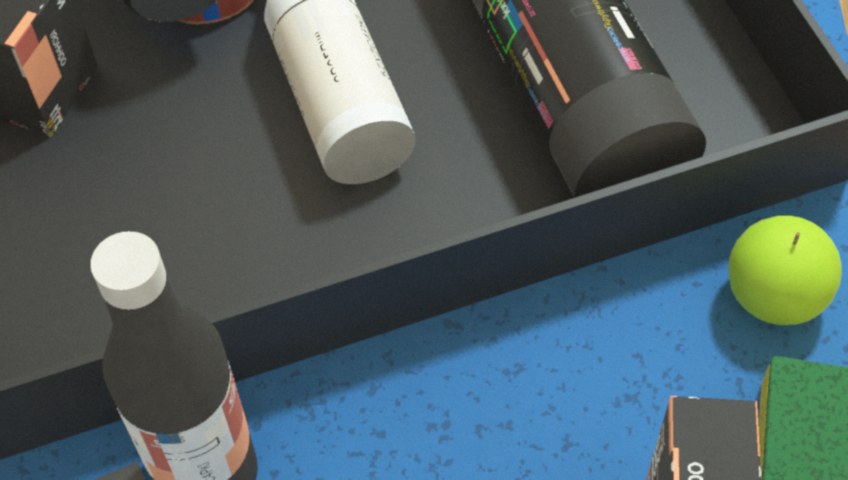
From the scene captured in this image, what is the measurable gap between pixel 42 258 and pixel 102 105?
12.4 centimetres

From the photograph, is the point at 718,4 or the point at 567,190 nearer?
the point at 567,190

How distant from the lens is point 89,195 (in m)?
0.907

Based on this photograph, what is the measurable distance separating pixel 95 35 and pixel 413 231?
0.922 ft

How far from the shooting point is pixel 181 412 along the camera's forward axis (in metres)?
0.675

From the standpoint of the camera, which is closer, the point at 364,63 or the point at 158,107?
the point at 364,63

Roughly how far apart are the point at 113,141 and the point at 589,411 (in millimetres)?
365

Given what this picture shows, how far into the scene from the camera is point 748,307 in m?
0.826

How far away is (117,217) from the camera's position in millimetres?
897

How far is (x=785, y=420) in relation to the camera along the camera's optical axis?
0.778 meters

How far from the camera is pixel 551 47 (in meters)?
0.863

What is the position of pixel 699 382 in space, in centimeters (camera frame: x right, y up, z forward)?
(16.4, -8.5, 82.8)

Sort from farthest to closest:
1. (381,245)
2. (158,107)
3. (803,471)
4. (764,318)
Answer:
1. (158,107)
2. (381,245)
3. (764,318)
4. (803,471)

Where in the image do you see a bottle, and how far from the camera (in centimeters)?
[168,371], 65.7 centimeters

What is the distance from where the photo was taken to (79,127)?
937mm

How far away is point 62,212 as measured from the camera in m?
0.900

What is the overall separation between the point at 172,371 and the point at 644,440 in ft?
0.966

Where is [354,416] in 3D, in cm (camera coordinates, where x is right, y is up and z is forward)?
(-4.1, -10.4, 82.1)
